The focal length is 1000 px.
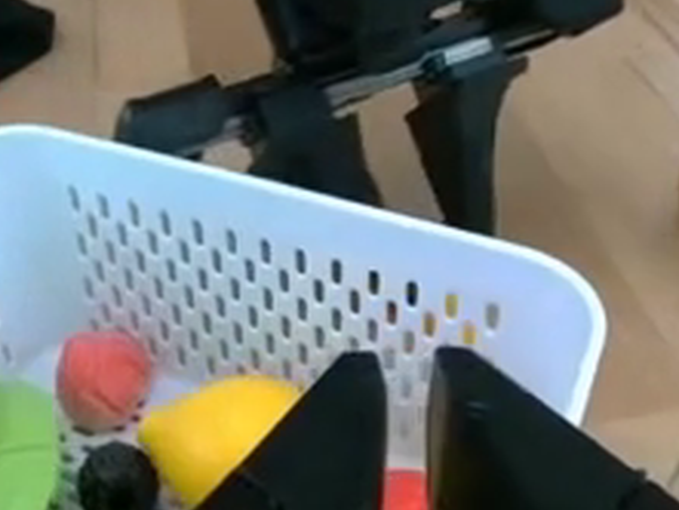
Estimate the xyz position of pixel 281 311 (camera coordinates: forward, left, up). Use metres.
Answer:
(0.281, 0.017, -0.016)

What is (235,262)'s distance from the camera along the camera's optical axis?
0.279 m

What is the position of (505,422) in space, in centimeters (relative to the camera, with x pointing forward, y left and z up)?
(8.6, -1.4, -1.4)

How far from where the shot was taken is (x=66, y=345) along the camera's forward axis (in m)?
0.305

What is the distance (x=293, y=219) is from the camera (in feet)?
0.856

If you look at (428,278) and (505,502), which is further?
(428,278)

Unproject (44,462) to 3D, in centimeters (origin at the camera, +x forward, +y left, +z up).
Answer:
(26.0, 7.7, -5.4)

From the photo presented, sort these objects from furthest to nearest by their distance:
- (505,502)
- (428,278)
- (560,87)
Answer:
1. (560,87)
2. (428,278)
3. (505,502)

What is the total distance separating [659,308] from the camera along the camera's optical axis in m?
0.352

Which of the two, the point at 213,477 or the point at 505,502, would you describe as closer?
the point at 505,502

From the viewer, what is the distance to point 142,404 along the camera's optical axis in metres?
0.309

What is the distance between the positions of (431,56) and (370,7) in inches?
2.36

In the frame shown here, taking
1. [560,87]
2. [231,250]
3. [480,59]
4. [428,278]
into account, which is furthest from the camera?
[560,87]

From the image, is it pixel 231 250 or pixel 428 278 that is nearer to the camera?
pixel 428 278

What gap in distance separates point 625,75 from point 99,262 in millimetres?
283

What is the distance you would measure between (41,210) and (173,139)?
1.82 inches

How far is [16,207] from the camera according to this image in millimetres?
304

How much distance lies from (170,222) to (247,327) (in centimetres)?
3.8

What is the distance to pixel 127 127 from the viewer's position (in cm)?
31.1

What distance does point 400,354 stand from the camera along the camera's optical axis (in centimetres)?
26.9

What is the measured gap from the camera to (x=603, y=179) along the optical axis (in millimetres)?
411

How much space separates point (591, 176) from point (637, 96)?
0.070 metres

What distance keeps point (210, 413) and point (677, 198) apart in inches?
8.93
